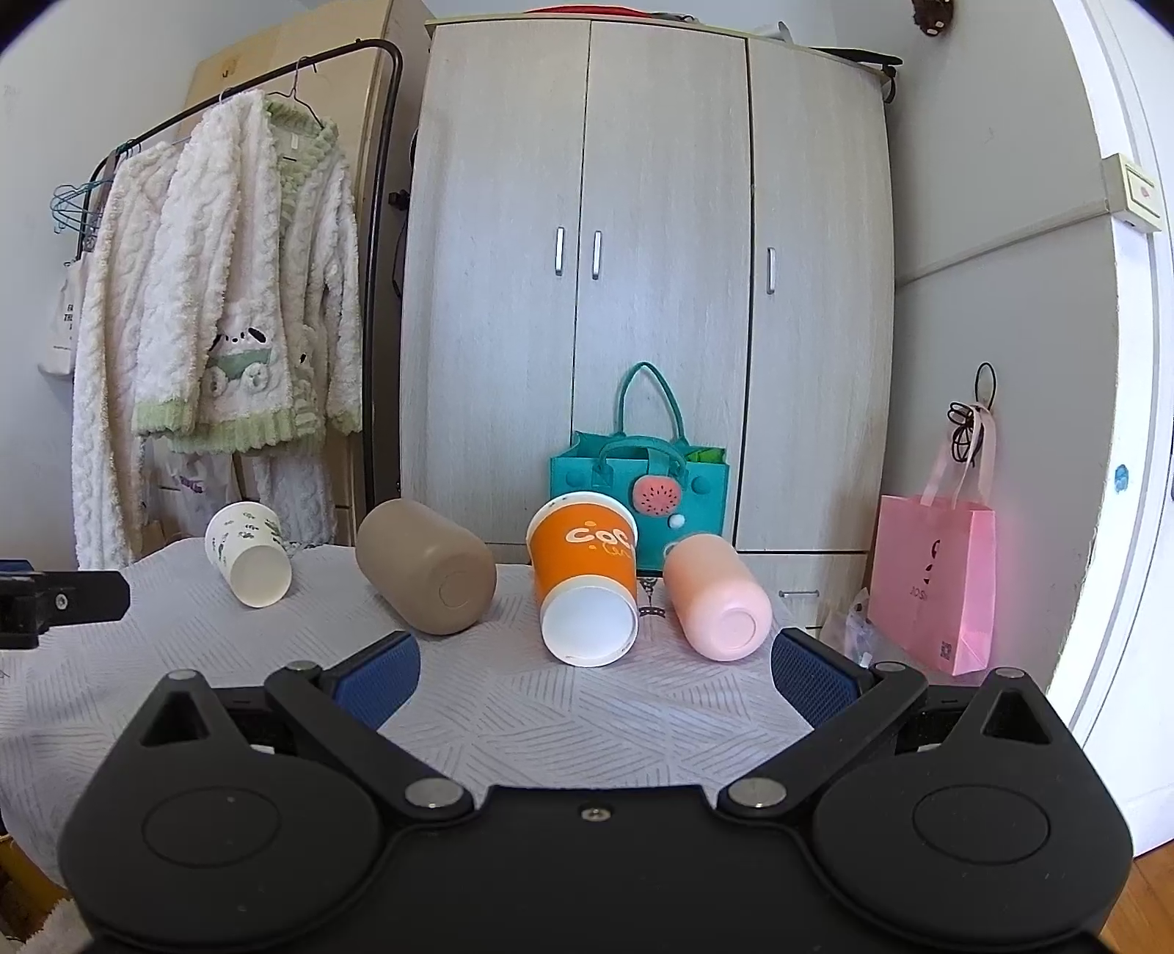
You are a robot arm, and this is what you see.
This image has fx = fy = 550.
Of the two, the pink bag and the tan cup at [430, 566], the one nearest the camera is the tan cup.
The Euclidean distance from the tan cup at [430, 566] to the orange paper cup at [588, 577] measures 10.0 centimetres.
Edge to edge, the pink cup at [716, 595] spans 5.7 centimetres.
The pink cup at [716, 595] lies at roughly 33.5 centimetres from the camera.
